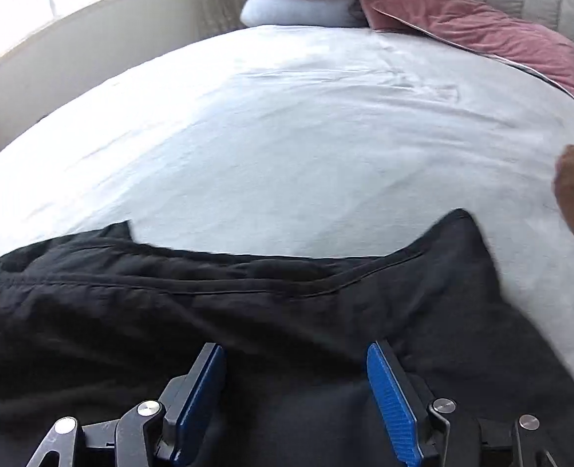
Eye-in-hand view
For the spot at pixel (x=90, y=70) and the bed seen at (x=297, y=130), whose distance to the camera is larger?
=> the spot at pixel (x=90, y=70)
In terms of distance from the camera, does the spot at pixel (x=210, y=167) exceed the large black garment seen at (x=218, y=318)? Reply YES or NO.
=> YES
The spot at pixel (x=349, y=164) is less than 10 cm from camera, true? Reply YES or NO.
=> NO
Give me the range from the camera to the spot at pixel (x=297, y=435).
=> 9.6 cm
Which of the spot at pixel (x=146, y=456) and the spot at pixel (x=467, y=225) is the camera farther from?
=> the spot at pixel (x=467, y=225)
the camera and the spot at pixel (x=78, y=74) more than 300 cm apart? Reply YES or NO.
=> NO
